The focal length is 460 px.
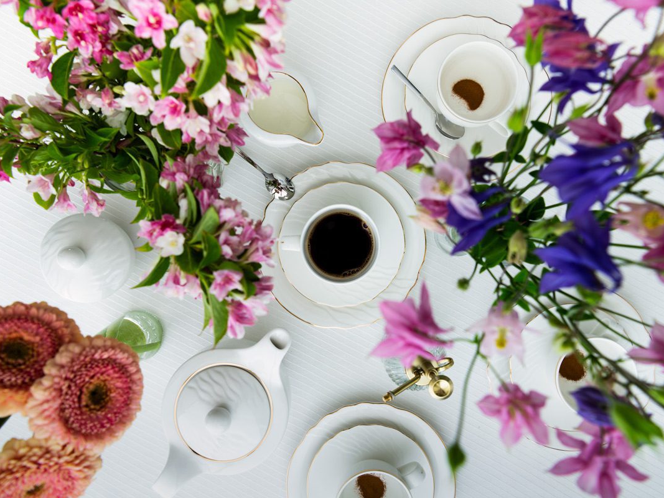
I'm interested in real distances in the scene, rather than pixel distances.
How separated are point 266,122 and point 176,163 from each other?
246 mm

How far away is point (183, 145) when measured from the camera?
0.46 meters

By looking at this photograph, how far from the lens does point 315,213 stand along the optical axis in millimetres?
613

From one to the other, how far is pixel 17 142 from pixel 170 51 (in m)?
0.23

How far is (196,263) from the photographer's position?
382mm

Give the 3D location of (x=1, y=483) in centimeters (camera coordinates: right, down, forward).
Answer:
(-26, 19, 37)

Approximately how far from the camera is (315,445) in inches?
26.2

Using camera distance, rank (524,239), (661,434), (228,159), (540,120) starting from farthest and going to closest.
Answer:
(540,120), (228,159), (524,239), (661,434)

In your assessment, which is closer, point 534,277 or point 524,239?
point 524,239

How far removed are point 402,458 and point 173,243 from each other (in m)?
0.48

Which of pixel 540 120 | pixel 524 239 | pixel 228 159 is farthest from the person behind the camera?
pixel 540 120

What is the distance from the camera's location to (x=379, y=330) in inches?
26.2

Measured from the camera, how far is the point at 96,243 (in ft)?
1.90

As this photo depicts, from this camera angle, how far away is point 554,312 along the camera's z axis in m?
0.59

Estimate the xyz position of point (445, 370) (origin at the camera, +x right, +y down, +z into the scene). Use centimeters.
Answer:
(16, 17, 64)

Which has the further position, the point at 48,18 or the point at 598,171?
the point at 48,18

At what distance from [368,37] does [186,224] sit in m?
0.42

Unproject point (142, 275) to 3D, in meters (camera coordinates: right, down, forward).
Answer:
(-0.28, 0.04, 0.68)

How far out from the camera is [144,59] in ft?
1.22

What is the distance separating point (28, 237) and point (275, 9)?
576 millimetres

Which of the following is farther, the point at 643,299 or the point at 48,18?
the point at 643,299

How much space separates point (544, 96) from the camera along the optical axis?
0.59 meters

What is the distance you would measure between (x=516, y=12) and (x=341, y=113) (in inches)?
10.9
